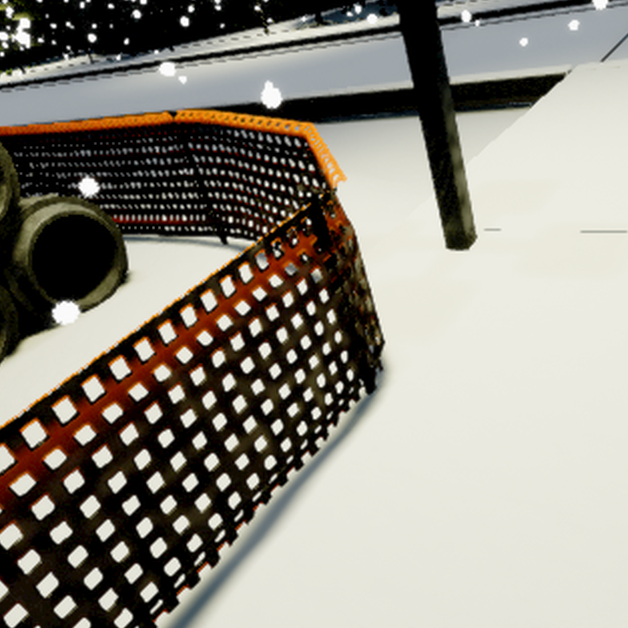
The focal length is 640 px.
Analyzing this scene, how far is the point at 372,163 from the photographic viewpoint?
847 centimetres

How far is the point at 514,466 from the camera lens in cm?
263

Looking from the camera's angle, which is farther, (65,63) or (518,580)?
(65,63)

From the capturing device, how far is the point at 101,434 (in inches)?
88.1

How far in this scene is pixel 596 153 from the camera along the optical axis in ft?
18.1

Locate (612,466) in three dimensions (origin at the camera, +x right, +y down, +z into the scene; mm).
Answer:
(1233, 630, 2446)

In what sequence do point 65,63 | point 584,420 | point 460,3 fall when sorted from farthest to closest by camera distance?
point 65,63 → point 460,3 → point 584,420

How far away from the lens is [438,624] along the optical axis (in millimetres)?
2150

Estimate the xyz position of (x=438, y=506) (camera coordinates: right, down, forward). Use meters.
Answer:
(0.53, 0.80, 2.59)

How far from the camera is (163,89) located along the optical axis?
1902 cm

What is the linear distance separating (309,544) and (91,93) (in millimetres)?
22066

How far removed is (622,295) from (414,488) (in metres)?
1.77

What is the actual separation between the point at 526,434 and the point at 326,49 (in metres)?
17.9

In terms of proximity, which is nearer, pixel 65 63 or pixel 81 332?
pixel 81 332

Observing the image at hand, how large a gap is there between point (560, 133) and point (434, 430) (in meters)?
4.50

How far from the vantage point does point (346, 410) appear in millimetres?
3315

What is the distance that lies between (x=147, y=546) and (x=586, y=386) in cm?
201

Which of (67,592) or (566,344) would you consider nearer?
(67,592)

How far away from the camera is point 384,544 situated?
2511 mm

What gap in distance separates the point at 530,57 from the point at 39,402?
37.4 feet

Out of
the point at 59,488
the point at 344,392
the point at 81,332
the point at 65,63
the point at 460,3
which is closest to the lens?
the point at 59,488

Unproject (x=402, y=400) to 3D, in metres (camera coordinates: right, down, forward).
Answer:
(0.48, 0.45, 3.28)

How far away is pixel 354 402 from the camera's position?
3384 millimetres
